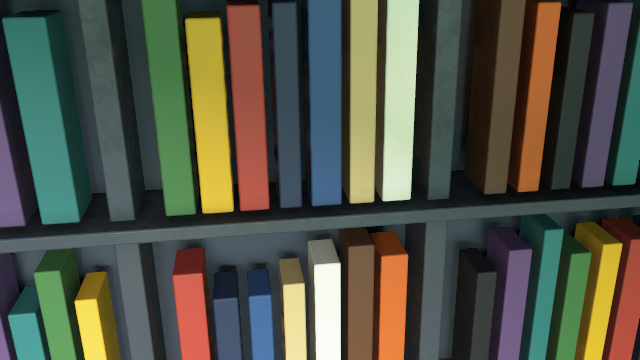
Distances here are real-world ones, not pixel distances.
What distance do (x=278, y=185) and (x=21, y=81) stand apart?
0.502 metres

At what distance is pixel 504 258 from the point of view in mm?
1372

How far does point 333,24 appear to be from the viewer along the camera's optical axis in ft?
3.660

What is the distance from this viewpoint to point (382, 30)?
1163 millimetres

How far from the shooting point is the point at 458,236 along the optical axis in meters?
1.521

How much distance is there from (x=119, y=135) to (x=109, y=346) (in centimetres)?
48.8

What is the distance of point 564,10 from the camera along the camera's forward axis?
121.0cm

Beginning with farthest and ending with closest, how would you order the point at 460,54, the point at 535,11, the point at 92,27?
1. the point at 460,54
2. the point at 535,11
3. the point at 92,27

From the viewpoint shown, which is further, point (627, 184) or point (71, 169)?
point (627, 184)

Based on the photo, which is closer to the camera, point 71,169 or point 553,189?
point 71,169

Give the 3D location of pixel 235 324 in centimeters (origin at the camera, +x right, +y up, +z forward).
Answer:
(-18.1, -31.0, 131.4)

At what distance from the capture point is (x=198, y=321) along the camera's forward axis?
1299 mm

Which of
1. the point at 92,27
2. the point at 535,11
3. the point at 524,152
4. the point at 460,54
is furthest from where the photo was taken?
the point at 460,54

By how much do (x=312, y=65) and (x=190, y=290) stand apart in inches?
20.76

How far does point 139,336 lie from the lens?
51.78 inches

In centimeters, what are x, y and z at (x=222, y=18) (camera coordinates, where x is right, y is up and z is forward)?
(-20.1, 33.2, 125.8)

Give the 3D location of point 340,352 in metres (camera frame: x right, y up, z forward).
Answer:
(0.046, -0.389, 1.379)

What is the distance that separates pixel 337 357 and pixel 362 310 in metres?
0.131

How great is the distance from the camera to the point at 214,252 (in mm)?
1445

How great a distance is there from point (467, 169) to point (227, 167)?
1.779 ft

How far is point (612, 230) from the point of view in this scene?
1.447m

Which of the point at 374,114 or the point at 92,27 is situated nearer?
the point at 92,27

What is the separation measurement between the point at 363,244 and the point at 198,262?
13.90 inches
